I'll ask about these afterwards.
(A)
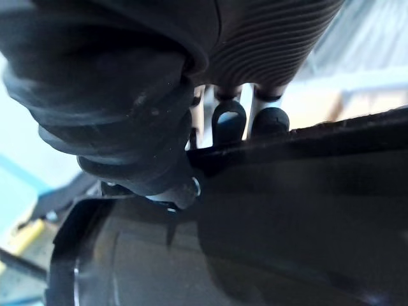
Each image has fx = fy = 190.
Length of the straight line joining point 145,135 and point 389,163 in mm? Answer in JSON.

{"value_mm": 110}

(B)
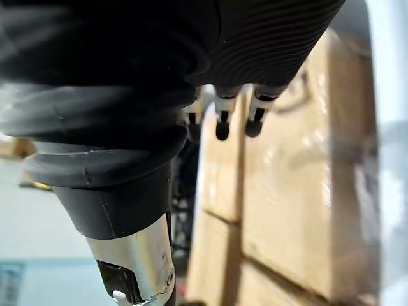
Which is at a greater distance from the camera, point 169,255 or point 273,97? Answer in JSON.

{"value": "point 273,97"}

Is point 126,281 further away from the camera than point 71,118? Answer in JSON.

{"value": true}

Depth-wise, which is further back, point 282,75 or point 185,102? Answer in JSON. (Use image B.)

{"value": "point 282,75"}

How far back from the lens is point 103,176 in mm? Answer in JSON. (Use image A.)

{"value_mm": 71}

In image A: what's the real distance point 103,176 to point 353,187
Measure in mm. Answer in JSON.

{"value_mm": 114}

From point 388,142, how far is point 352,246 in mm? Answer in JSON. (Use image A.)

{"value_mm": 51}

